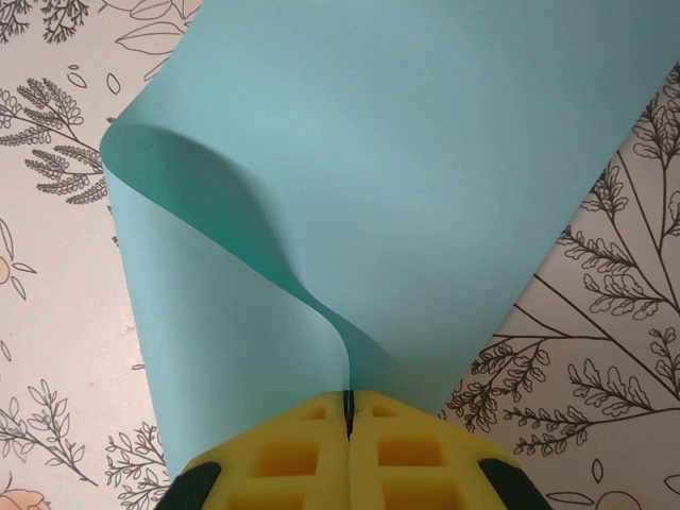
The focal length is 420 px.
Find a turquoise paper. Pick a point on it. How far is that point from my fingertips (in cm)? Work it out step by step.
Where the fingertips would meet: pixel (348, 412), depth ≈ 9.3 cm
Turquoise paper: pixel (345, 180), depth ≈ 9.3 cm
Ahead = object depth − fingertip depth = 9.3 − 9.3 = 0.0 cm
Right of the fingertips ≈ -0.1 cm
Down from the fingertips ≈ -5.2 cm
Straight-line distance = √(ahead² + right² + down²) = √(0.0² + (-0.1)² + (-5.2)²) = 5.2 cm
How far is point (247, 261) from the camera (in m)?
0.096
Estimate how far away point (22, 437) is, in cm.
10.7
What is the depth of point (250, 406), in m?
0.095
